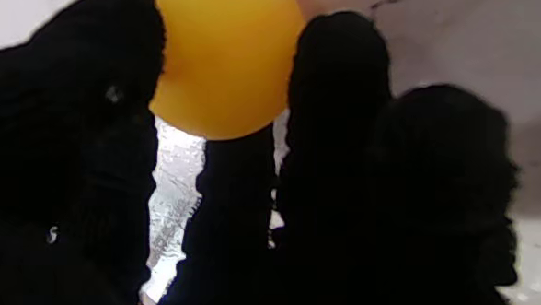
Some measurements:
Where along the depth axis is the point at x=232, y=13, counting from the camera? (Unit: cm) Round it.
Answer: Roughly 11 centimeters
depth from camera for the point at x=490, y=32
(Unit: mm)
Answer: Roughly 104 millimeters
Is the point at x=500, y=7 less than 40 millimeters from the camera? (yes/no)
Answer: No
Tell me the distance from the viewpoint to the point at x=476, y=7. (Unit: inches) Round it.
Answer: Roughly 4 inches
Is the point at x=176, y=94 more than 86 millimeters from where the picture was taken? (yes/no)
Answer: Yes
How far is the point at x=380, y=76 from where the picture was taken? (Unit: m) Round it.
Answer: Roughly 0.10 meters
